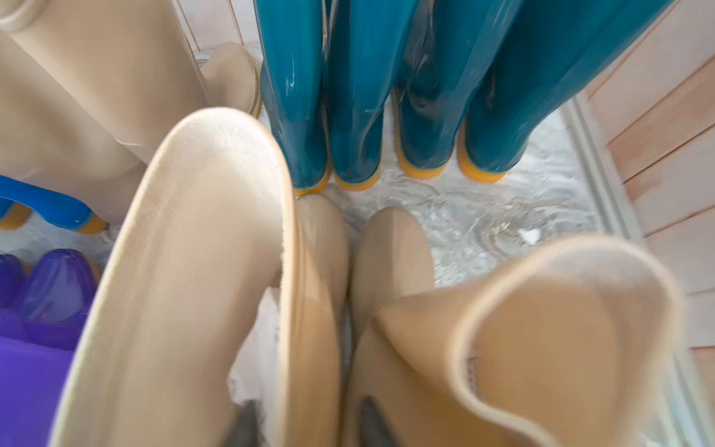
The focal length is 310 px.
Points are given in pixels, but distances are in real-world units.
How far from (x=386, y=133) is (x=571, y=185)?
0.223 m

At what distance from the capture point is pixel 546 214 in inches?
15.48

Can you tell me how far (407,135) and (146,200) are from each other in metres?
0.307

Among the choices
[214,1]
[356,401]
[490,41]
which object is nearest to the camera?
[356,401]

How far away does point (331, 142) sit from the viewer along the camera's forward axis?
0.323 meters

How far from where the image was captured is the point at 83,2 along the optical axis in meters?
0.167

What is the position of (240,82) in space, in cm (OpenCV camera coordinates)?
(-16.4, -18.0, 41.8)

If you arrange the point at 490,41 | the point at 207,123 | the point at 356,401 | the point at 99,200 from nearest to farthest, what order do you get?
the point at 207,123 < the point at 356,401 < the point at 490,41 < the point at 99,200

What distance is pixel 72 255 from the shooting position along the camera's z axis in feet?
1.052

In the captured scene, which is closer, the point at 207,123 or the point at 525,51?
the point at 207,123

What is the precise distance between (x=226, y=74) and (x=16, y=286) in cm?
35.2

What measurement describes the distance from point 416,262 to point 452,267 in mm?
79

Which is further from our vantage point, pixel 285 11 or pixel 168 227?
pixel 285 11

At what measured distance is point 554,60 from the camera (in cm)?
24.0

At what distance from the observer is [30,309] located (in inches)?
11.37

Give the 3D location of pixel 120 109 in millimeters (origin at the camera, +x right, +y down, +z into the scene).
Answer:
(-174, -78, 208)

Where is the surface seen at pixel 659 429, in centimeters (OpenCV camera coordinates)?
(26.5, 17.2, 31.7)

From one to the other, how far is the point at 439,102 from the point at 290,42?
13.9 centimetres

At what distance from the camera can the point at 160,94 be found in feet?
0.798

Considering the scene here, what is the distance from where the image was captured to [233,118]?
10.0 centimetres

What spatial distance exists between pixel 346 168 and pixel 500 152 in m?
0.157

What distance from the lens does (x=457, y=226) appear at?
38.4cm

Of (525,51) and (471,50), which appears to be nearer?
(471,50)
